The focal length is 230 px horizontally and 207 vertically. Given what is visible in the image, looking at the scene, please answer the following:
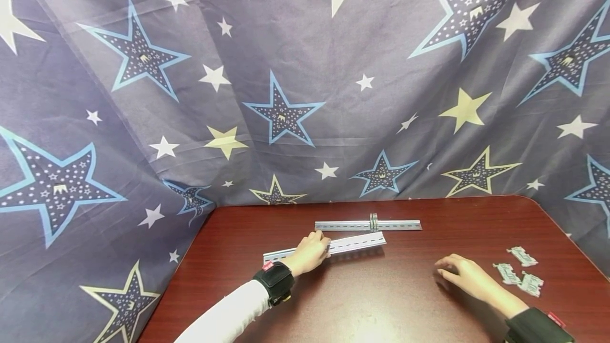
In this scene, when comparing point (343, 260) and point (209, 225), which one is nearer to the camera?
point (343, 260)

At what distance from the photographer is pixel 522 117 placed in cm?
51.3

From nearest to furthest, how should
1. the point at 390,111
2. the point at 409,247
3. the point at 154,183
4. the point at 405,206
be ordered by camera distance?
1. the point at 390,111
2. the point at 154,183
3. the point at 409,247
4. the point at 405,206

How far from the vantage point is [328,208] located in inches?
30.04

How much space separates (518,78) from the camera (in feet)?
1.412

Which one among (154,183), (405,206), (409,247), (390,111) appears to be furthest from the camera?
(405,206)

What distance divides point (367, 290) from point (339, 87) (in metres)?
0.495

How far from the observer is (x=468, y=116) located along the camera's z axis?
1.698 feet

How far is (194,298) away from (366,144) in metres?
0.588

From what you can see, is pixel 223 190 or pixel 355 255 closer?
pixel 355 255

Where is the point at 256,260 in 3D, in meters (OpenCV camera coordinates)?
(-0.162, 0.271, 0.638)

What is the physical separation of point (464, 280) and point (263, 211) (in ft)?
1.896

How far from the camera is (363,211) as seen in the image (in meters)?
0.738

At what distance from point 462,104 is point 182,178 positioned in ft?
2.444

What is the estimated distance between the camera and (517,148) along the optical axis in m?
0.580

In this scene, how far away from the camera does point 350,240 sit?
0.575m

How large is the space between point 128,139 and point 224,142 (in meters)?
0.206

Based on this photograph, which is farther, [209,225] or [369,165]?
[209,225]

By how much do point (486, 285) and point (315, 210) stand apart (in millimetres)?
473

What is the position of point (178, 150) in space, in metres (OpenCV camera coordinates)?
(-0.362, -0.061, 0.617)

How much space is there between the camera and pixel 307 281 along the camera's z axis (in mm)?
567

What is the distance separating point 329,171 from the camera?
1.988ft

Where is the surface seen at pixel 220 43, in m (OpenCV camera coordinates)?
(-0.186, -0.278, 0.454)
